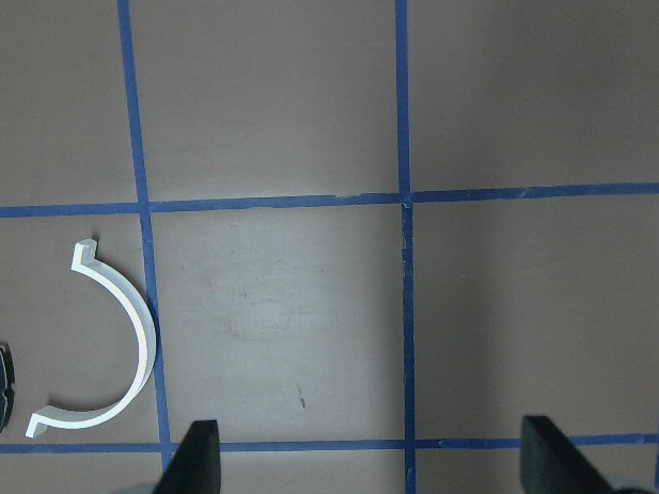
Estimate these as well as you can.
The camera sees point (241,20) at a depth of 0.43 meters.
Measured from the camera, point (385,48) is 0.43 meters away.
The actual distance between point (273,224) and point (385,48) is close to 0.18 meters.
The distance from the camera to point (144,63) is 0.44 meters.
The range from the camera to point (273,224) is 0.45 meters.
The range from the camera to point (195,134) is 0.45 meters.
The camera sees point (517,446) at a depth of 0.48 meters.
